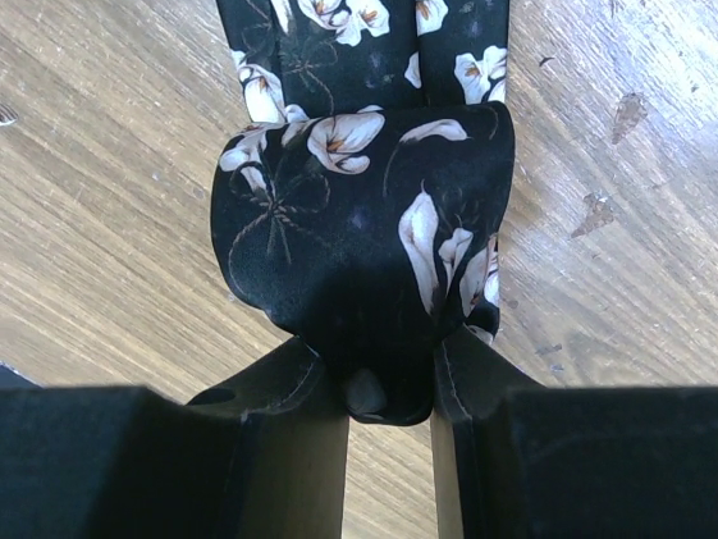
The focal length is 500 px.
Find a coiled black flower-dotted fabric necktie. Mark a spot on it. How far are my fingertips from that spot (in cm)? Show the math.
Where the fingertips would meet: at (391, 301), depth ≈ 14.9 cm
Coiled black flower-dotted fabric necktie: at (361, 190), depth ≈ 8.8 cm
Forward = object depth - fingertip depth = 8.8 - 14.9 = -6.1 cm
Right of the fingertips ≈ -0.3 cm
Down from the fingertips ≈ -2.7 cm
Total distance = √(forward² + right² + down²) = √((-6.1)² + (-0.3)² + (-2.7)²) = 6.7 cm
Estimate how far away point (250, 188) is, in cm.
9.2
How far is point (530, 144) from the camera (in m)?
0.131
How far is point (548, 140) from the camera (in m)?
0.129
